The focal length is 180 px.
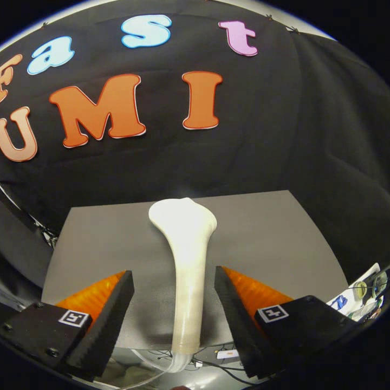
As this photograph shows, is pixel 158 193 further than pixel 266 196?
Yes

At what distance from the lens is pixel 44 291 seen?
0.166 meters

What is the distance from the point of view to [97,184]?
2.755 feet

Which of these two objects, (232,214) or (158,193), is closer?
(232,214)

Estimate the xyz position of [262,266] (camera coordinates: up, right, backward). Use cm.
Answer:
(-14.5, 12.5, -27.9)

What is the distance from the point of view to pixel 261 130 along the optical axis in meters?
0.847

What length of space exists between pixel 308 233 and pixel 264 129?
70.9 cm

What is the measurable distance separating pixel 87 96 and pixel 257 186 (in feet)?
3.649

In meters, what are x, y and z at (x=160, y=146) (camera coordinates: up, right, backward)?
(0.264, -0.156, -0.797)

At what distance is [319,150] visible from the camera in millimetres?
761

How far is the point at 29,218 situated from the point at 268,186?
5.748 feet

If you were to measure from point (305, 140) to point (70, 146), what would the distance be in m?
1.219

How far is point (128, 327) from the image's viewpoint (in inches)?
6.60

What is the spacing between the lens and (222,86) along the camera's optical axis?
0.648m

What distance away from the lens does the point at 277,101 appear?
728 millimetres

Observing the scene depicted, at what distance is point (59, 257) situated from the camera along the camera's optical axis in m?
0.226

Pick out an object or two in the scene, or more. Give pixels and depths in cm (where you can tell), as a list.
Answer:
- grey board [266, 233]: 34.0 cm
- steamer [187, 260]

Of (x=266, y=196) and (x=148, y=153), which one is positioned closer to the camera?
(x=266, y=196)
